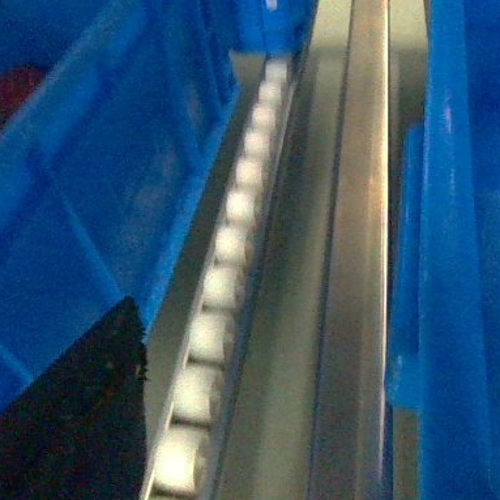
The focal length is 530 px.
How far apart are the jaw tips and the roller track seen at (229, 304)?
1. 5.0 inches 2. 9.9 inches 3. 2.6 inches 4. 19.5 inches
2.
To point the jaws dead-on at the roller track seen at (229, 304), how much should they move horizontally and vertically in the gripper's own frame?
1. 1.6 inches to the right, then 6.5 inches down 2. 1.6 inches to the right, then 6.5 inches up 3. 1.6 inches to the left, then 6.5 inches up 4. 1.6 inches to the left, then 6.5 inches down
4.
